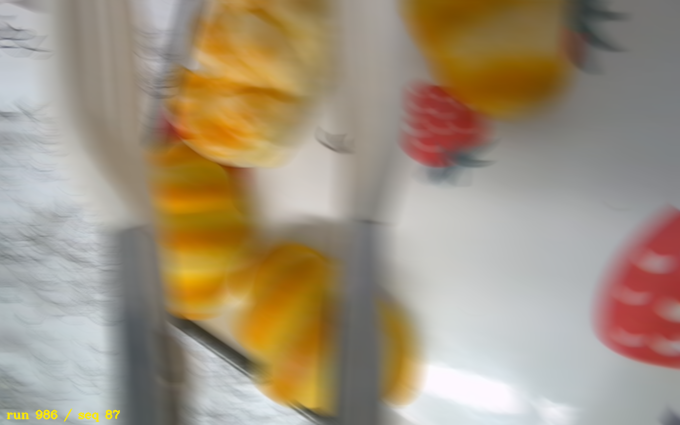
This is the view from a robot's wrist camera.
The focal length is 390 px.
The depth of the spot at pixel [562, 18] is 0.160 m.
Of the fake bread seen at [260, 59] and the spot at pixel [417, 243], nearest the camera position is the fake bread seen at [260, 59].
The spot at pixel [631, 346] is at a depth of 0.185 m.
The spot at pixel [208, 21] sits 0.164 m from the camera.
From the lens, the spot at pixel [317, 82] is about 0.179 m away.
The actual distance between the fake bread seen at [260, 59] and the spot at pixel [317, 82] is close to 0.031 m.
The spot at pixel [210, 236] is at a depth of 0.181 m.
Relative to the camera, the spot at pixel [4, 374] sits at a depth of 0.291 m.
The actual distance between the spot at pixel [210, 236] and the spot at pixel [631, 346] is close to 0.184 m.
